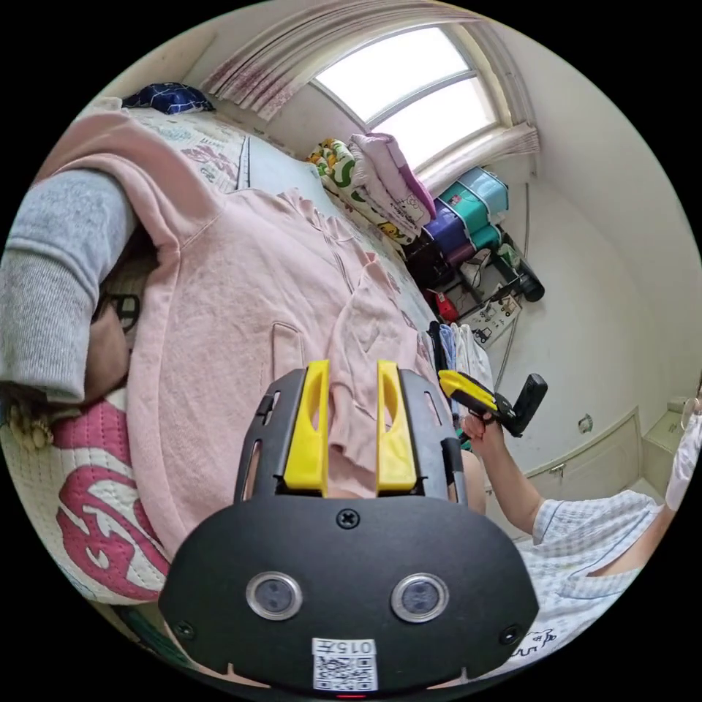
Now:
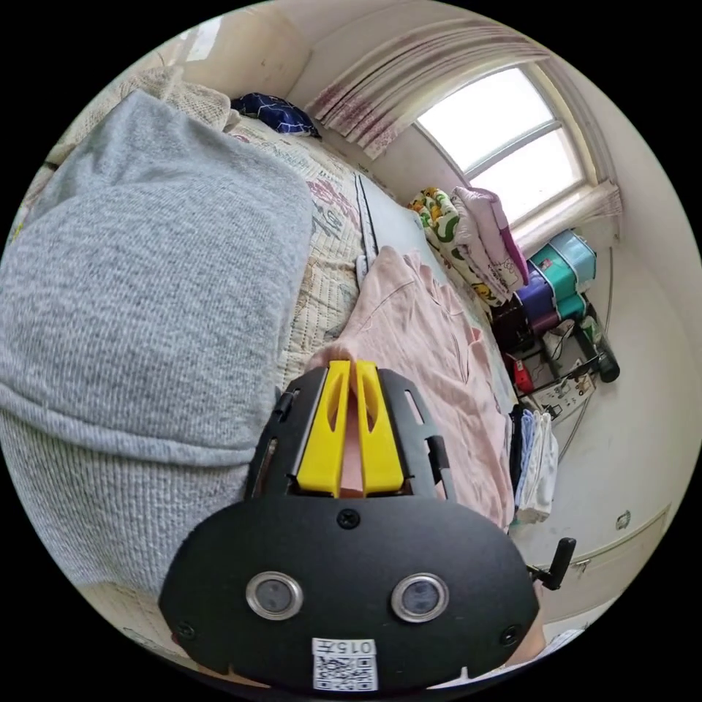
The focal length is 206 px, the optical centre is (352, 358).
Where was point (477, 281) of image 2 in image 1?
[383, 221]
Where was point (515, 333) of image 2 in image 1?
[432, 268]
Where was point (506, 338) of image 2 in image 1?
[424, 275]
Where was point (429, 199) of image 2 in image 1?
[326, 150]
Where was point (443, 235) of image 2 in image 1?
[340, 180]
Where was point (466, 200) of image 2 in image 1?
[361, 145]
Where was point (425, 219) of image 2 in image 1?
[322, 168]
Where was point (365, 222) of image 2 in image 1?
[243, 172]
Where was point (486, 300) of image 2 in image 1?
[395, 238]
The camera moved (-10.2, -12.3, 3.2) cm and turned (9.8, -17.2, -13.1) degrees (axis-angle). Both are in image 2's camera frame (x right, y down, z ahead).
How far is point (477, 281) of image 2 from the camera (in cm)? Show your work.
Same point in image 1: (383, 221)
Lens distortion: too large to triangulate
Estimated depth ≈ 142.5 cm
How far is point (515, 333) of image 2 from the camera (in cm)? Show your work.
Same point in image 1: (432, 268)
Lens distortion: too large to triangulate
Estimated depth ≈ 200.5 cm
